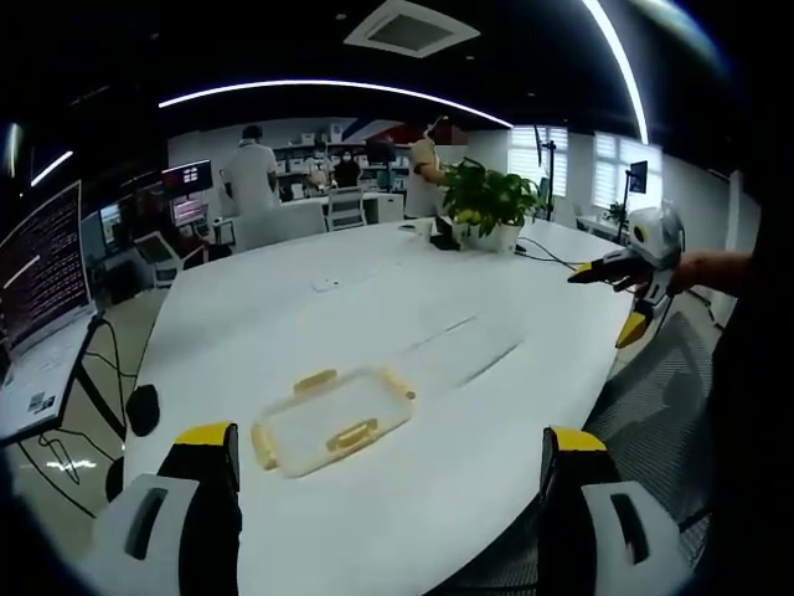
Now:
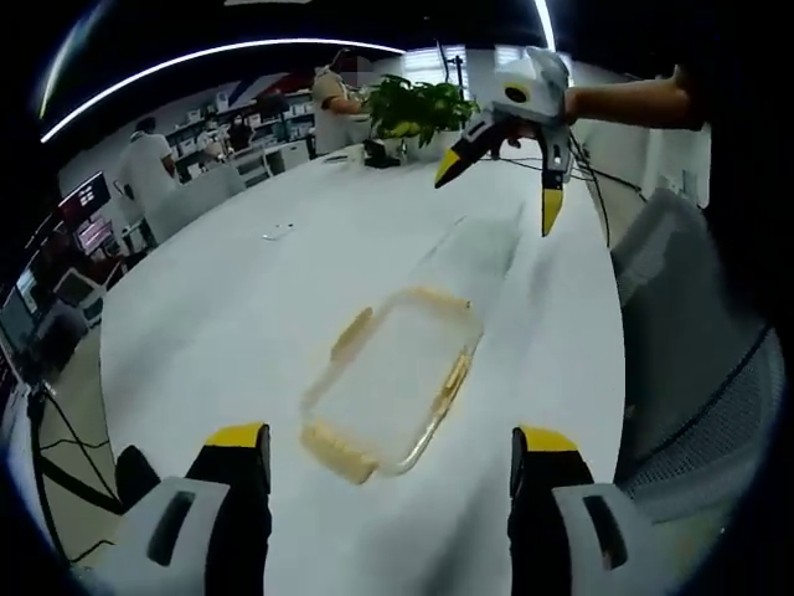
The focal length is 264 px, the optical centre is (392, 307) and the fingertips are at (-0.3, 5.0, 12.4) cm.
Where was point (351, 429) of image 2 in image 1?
[278, 438]
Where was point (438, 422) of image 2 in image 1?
[331, 462]
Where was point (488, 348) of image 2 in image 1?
[404, 432]
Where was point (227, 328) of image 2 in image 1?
[250, 344]
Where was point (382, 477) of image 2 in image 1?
[280, 474]
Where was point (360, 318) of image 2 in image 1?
[323, 373]
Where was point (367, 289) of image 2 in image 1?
[353, 356]
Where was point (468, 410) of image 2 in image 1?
[356, 465]
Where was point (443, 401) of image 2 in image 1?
[337, 448]
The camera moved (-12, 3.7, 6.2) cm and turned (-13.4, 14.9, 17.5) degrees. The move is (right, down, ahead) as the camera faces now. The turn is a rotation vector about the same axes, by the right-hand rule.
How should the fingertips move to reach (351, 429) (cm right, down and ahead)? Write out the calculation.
Same point in image 1: (278, 438)
Lens distortion: too large to triangulate
Depth by eye ≈ 19.2 cm
Right of the camera ≈ -3.3 cm
Down from the camera ≈ 9.7 cm
Offset = (right, down, depth) - fingertips = (-3.3, 9.7, 19.2) - (-0.3, 5.0, 12.4) = (-3.0, 4.7, 6.8) cm
If I closed now, would that point be between the fingertips? no
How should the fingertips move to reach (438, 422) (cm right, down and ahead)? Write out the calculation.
Same point in image 1: (331, 462)
Lens distortion: noticeable, but triangulation still works here
Corrected for the turn = (331, 462) rotated by (13.4, -14.9, -17.5) degrees = (305, 416)
Shift in x = 305 - 438 = -133 px
Pixels from centre = 305 - 392 = -87 px
Depth = (focal length * move right - pixels from centre * move ahead) / shift = (264 * (-12) - (-87) * 6.2) / (-133) = (-3168 - (-539.4)) / (-133) = -2628.6 / (-133) = 19.8 cm
Right of the camera ≈ 3.7 cm
Down from the camera ≈ 9.4 cm
Offset = (right, down, depth) - fingertips = (3.7, 9.4, 19.8) - (-0.3, 5.0, 12.4) = (4.0, 4.4, 7.4) cm
If I closed now, would that point be between the fingertips? no
